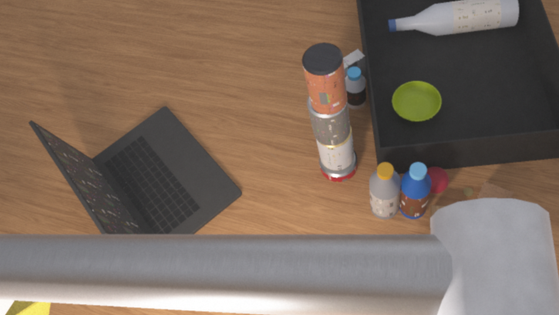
Along the camera's viewing axis, the can at 325,78 is 78.2 cm out.
In camera coordinates, the laptop at 146,179 has a depth of 117.3 cm.
Compared with the ball at 438,179, the point at 365,4 is farther from the lens by 32.6 cm.
A straight line from the bottle at 355,88 to the point at 100,265 would be 77.6 cm long.
The camera is separated from the bottle at 355,88 by 110.4 cm.
